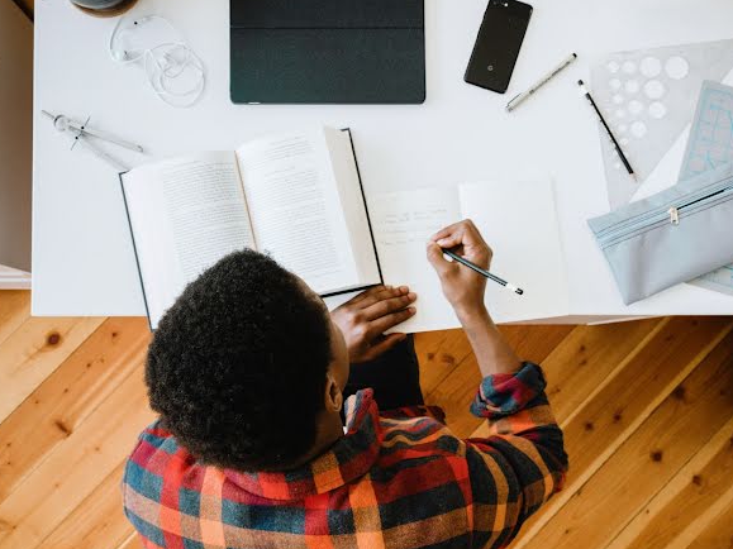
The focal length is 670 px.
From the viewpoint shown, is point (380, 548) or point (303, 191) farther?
point (303, 191)

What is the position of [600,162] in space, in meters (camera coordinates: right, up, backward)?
(0.34, 0.16, -0.98)

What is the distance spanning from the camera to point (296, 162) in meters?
0.93

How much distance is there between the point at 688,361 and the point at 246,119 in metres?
1.17

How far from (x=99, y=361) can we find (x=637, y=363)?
1.27 metres

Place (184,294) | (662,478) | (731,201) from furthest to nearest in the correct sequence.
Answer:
(662,478) > (731,201) > (184,294)

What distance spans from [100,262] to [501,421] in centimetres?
62

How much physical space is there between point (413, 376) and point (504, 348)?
24 centimetres

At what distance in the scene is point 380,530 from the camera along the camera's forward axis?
721 mm

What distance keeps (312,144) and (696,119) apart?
561 millimetres

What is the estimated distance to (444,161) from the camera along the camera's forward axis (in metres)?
0.99

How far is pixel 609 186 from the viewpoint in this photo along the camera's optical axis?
3.21ft

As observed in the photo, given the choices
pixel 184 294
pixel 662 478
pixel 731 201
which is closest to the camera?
pixel 184 294

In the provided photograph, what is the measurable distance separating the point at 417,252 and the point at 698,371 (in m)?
0.95

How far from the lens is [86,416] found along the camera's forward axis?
156 centimetres

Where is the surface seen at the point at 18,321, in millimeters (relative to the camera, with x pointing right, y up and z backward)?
(-828, -113, -1585)

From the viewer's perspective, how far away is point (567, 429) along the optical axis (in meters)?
1.54

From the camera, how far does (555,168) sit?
0.98 m

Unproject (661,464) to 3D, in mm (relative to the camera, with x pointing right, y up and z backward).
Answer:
(681, -440, -1530)

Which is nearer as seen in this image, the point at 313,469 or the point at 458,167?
the point at 313,469

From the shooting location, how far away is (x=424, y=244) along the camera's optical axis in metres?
0.97

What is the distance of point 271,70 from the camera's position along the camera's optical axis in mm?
987

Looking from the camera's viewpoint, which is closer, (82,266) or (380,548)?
(380,548)
